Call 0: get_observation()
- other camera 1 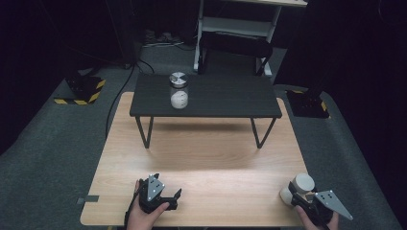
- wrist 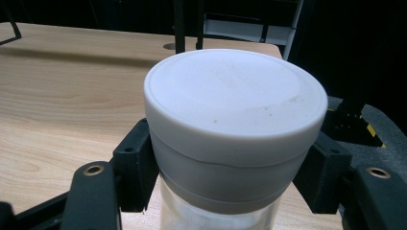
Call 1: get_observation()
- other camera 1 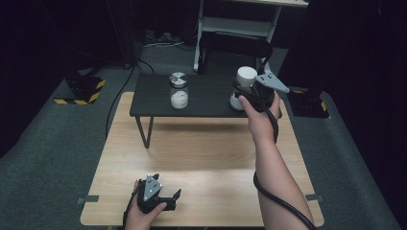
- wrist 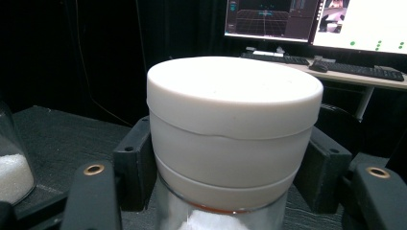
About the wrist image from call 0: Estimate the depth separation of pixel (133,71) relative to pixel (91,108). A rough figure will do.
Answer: 8 centimeters
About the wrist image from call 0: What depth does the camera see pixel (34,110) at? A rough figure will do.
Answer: 21 centimeters
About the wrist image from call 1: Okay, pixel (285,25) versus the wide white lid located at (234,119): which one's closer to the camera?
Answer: The wide white lid located at (234,119)
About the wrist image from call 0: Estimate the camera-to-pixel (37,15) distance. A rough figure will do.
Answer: 134 centimeters
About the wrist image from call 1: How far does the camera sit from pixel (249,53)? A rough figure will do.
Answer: 161 centimeters
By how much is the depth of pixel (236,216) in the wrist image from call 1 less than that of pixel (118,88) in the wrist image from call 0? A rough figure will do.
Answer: 20 centimeters
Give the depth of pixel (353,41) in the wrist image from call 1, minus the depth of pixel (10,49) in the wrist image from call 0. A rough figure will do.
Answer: 102 centimeters
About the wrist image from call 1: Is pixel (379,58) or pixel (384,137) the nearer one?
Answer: Pixel (379,58)
